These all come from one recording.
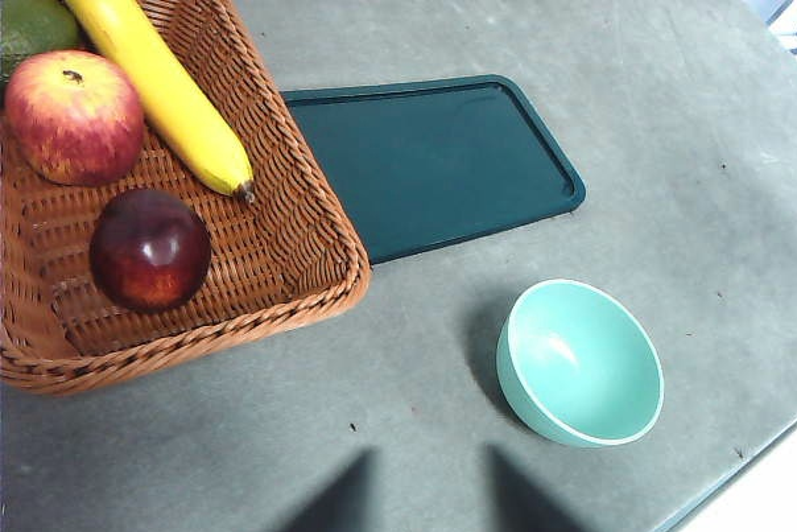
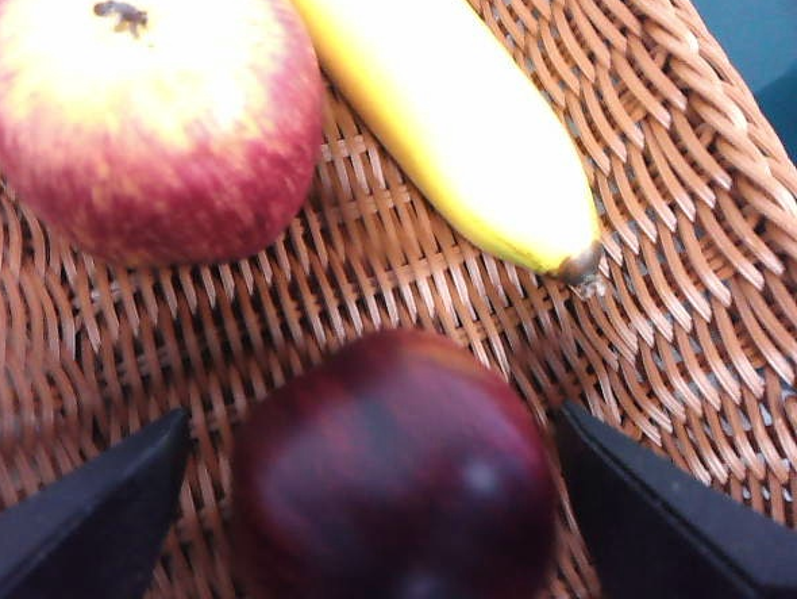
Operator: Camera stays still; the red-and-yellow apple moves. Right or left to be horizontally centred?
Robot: right
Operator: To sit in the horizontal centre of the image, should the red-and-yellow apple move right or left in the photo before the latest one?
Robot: right
